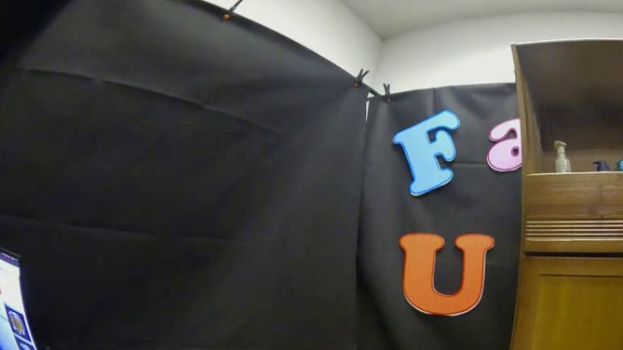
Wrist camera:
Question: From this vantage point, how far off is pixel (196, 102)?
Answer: Approx. 70.2 centimetres

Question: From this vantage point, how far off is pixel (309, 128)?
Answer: Approx. 92.9 centimetres

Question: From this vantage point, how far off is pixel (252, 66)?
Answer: Approx. 82.1 centimetres

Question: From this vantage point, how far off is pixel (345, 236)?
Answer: Approx. 89.1 centimetres

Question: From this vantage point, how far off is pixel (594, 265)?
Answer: Approx. 24.3 centimetres

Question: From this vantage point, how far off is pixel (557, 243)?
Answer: Approx. 29.4 centimetres

